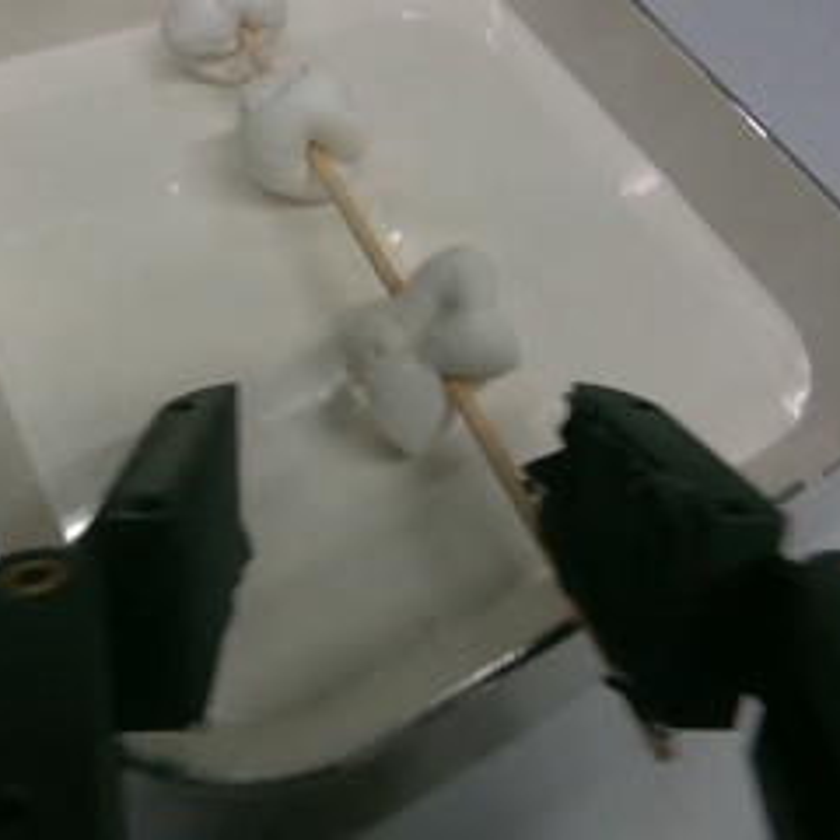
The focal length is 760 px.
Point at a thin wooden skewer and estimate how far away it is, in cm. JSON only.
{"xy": [460, 390], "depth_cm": 11.6}
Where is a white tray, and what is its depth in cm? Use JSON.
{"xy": [103, 281], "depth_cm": 13.1}
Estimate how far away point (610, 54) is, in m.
0.16
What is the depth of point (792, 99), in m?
0.18
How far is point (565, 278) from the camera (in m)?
0.14
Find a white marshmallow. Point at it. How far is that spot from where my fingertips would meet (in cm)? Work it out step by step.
Where the fingertips would meet: at (400, 434), depth ≈ 11.2 cm
White marshmallow: at (299, 113), depth ≈ 13.3 cm
Ahead = object depth - fingertip depth = 13.3 - 11.2 = 2.1 cm
Right of the fingertips ≈ -1.6 cm
Down from the fingertips ≈ -5.6 cm
Distance = √(ahead² + right² + down²) = √(2.1² + (-1.6)² + (-5.6)²) = 6.2 cm
